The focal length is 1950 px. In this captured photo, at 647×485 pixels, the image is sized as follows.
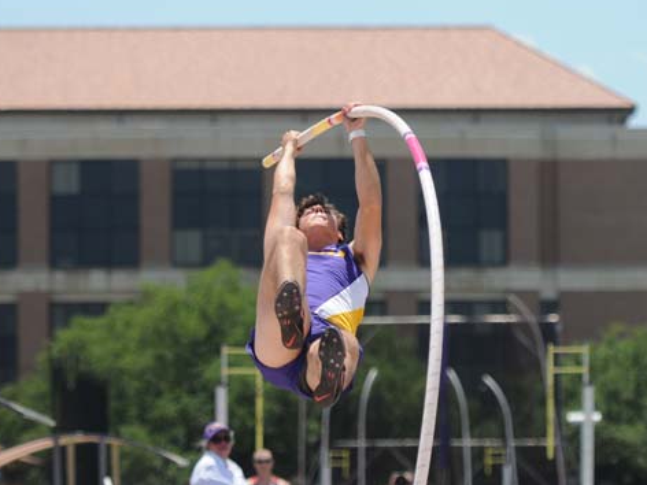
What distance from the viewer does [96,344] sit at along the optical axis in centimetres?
6712

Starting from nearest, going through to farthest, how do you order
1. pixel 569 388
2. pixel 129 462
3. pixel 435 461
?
pixel 435 461 < pixel 129 462 < pixel 569 388

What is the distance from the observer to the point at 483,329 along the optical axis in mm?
77517

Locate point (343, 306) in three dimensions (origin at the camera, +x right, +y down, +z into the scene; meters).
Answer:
(0.11, 0.36, 11.05)

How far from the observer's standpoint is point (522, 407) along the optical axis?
186ft

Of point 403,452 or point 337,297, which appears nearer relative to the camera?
point 337,297

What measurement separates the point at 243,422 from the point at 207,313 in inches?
239

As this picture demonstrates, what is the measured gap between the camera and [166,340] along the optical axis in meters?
64.4

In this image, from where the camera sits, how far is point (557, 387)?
35.2 meters

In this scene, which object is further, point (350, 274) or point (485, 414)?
point (485, 414)

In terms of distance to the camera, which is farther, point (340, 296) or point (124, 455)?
point (124, 455)

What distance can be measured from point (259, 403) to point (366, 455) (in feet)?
72.0

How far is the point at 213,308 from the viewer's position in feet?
213

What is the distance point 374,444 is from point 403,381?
13.5 m

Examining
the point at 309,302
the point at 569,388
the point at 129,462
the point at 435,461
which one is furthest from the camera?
the point at 569,388

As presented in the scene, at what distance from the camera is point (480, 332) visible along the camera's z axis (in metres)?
77.8

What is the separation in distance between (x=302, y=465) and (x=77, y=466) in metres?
15.1

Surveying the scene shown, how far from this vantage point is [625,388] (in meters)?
65.4

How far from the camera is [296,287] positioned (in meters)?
10.3

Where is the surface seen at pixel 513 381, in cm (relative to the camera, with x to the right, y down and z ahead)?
(559, 410, 5733)

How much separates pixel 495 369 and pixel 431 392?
206 ft

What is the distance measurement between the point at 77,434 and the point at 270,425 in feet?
107

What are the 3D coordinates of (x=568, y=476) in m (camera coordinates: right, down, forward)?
(4.43, 4.23, 35.23)
